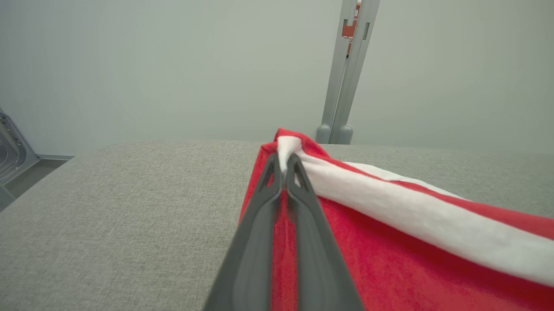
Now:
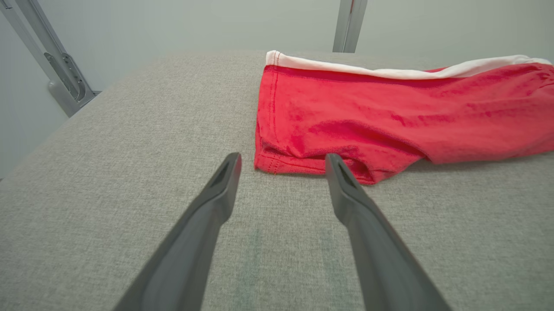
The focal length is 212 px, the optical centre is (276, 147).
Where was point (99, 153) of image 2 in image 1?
out of view
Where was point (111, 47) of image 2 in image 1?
[57, 109]
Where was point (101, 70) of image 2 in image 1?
[46, 132]
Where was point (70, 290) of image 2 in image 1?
out of view
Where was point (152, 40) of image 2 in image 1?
[107, 103]
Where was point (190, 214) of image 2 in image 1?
on the gripper
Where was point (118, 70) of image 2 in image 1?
[66, 133]
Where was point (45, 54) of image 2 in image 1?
out of view
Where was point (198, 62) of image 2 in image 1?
[128, 186]
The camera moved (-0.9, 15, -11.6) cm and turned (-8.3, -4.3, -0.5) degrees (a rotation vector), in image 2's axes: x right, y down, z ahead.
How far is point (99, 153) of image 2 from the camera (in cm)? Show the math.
Same point in image 1: out of view, so can't triangulate
Depth ≈ 19.9 cm
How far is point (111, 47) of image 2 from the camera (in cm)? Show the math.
Same point in image 1: (57, 109)
Lens distortion: too large to triangulate
Depth ≈ 72.7 cm
